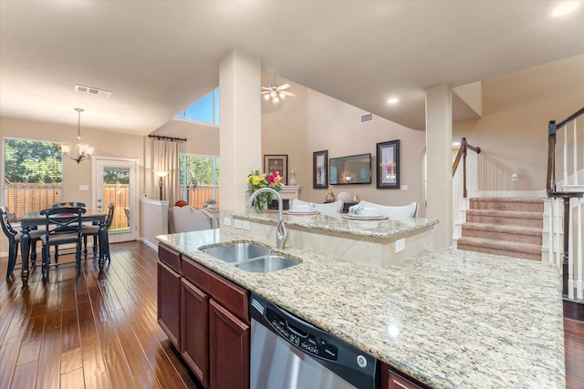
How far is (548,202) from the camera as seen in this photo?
314 centimetres

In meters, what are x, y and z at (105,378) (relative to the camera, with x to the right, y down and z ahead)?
(-1.25, 1.23, 1.77)

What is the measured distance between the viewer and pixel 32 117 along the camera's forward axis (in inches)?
191

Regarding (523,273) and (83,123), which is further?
(83,123)

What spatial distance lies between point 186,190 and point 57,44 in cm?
479

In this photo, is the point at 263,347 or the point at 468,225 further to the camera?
the point at 468,225

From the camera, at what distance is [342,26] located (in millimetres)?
2277

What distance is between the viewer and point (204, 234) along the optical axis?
7.54 feet

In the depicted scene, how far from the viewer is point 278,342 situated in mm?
1022

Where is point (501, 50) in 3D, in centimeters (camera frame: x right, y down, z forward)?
(209, -144, 264)

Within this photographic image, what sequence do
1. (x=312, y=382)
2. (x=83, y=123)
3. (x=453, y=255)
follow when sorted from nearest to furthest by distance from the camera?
(x=312, y=382)
(x=453, y=255)
(x=83, y=123)

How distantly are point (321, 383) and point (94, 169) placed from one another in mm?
6664

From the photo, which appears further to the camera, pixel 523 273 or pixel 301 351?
pixel 523 273

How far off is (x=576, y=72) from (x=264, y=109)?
22.5 feet

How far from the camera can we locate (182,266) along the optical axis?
70.8 inches

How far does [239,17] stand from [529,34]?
101 inches

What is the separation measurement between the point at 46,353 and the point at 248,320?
1.97 m

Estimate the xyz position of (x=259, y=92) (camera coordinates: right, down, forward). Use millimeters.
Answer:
(-341, -1076, 2785)

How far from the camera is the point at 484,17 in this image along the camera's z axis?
2.17 meters

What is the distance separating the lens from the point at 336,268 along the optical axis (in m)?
1.37

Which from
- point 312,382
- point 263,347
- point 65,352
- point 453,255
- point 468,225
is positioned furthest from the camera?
point 468,225

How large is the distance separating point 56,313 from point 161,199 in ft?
13.2

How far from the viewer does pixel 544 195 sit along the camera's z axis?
4648mm
